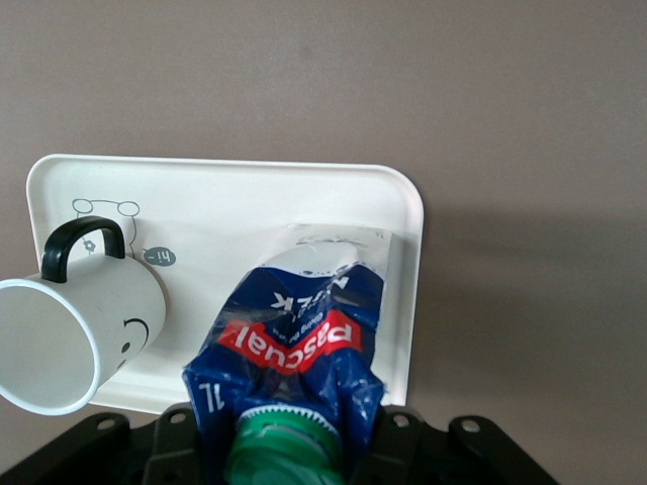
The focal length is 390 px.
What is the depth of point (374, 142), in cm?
26.6
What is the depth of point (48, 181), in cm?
30.9
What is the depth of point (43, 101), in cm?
29.8
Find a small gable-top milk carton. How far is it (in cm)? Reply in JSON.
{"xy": [299, 333], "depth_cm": 12.2}
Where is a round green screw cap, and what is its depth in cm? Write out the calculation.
Location: (284, 451)
Endpoints: (232, 448), (340, 448)
Size in the image = 340 − 232 = 108 px
Physical size ≈ 2.8 cm
Depth = focal length × physical size ÷ size in the image = 390 × 2.8 ÷ 108 = 10.1 cm
